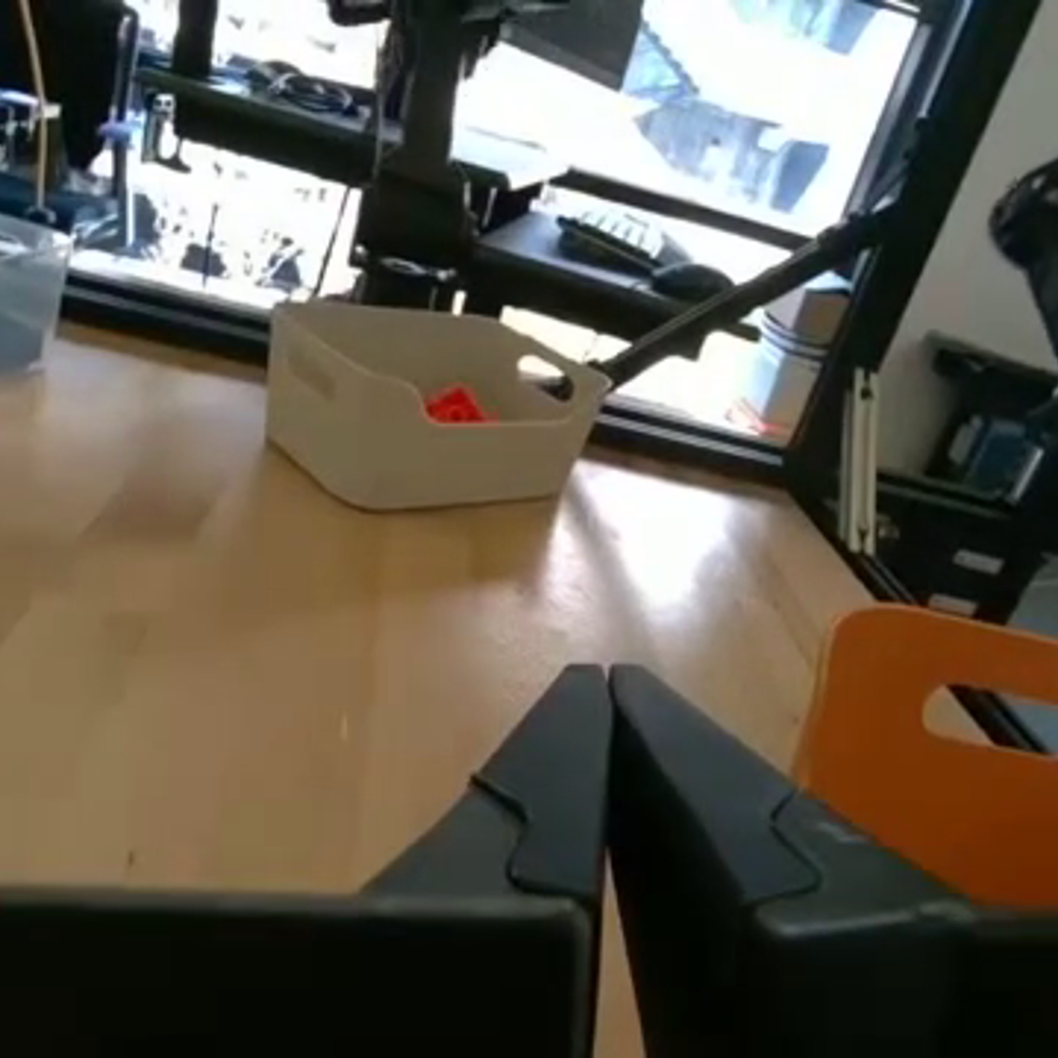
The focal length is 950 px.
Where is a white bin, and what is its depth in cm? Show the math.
Position in the image: (456, 465)
Edges: (268, 398), (587, 428)
Apparent span = sqrt((587 - 268)**2 + (428 - 398)**2) = 320 px
Real span ~ 20.5 cm
Depth = focal length * real span / apparent span = 950 * 20.5 / 320 = 60.9 cm
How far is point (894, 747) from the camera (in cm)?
32.3
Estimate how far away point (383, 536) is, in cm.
54.1
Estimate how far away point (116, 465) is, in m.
0.532
